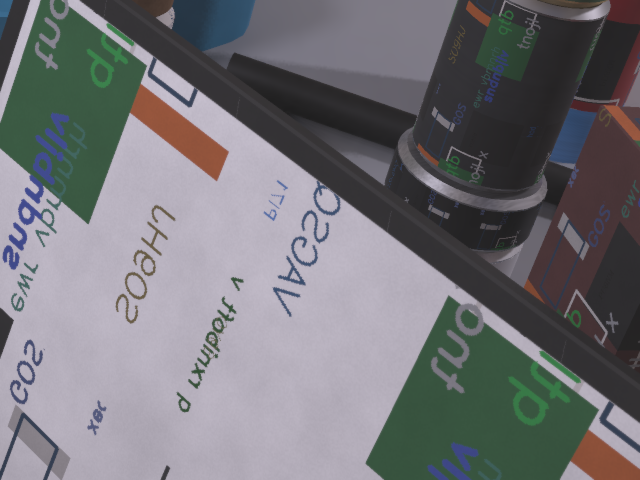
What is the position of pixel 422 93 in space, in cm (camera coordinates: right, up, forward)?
(6.9, 9.9, 103.4)

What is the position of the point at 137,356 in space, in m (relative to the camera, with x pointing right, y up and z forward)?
(-0.065, -0.042, 0.545)

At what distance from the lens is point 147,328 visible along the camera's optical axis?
540mm

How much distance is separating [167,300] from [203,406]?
0.04 meters

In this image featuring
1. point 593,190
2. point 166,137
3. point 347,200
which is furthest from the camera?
point 593,190

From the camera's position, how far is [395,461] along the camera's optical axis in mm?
479

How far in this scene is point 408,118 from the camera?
945 millimetres

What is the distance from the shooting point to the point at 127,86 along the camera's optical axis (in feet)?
1.75

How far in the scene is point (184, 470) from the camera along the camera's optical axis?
53.7 cm

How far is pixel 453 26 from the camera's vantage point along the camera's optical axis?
77.9cm

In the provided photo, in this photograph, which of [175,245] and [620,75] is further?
[620,75]

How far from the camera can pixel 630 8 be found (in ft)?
3.10

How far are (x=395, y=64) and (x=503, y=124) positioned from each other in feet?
0.96

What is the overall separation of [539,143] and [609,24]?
0.631ft

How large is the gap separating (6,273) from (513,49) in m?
0.29

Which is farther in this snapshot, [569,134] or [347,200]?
[569,134]

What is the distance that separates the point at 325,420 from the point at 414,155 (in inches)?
13.35

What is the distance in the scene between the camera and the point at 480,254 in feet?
2.69

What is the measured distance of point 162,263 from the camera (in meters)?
0.53

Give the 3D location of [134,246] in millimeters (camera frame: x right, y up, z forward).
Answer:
(-66, -2, 540)

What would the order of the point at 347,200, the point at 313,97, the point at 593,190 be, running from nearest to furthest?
the point at 347,200 → the point at 593,190 → the point at 313,97

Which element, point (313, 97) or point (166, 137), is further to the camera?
point (313, 97)

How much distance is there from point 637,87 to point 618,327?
0.56 meters
